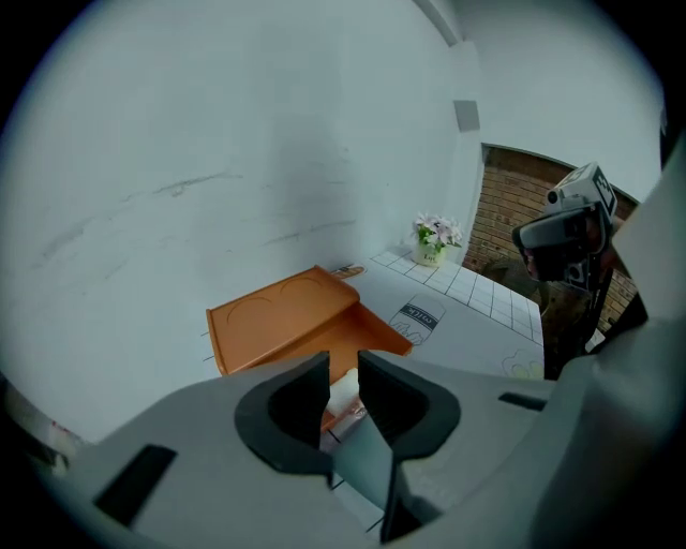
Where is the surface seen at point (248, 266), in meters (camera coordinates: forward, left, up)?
(0.331, 0.213, 0.016)

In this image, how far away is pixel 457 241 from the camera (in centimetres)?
48.7

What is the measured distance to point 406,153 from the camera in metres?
0.52

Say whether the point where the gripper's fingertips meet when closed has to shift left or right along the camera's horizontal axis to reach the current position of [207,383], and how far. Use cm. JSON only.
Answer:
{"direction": "left", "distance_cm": 7.4}

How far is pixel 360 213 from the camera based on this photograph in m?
0.49

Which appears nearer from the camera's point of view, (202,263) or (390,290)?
(202,263)

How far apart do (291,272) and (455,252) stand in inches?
50.74

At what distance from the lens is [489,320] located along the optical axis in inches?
12.58

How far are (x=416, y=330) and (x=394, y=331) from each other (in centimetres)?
10.1

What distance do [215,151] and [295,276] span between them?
28.9 cm

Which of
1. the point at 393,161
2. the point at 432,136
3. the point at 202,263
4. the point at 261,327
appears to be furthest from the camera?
the point at 432,136

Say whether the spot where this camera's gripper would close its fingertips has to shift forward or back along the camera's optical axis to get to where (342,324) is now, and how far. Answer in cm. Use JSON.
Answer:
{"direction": "forward", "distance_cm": 20.4}

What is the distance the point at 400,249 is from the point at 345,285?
0.45m

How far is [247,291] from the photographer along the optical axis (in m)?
0.35

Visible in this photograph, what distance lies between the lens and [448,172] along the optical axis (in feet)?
2.72

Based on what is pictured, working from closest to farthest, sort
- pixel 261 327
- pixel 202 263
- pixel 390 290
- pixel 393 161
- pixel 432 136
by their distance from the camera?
pixel 261 327, pixel 202 263, pixel 390 290, pixel 393 161, pixel 432 136

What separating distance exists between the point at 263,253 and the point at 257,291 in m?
0.09

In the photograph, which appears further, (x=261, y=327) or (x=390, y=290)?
(x=390, y=290)

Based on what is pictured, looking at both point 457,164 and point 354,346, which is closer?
point 354,346

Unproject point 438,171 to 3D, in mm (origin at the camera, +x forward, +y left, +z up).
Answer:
(736, -529, 573)

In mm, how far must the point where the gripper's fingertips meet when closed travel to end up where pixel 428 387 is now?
63

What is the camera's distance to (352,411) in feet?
0.56

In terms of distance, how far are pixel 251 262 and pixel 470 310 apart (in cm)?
54.8

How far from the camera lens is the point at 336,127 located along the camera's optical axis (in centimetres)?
31.6

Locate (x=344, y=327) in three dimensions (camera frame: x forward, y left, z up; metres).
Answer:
(0.309, -0.002, -0.106)

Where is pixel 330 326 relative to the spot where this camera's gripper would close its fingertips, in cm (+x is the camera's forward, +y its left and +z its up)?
(18.7, 3.3, -4.6)

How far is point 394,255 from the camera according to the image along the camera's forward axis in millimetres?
614
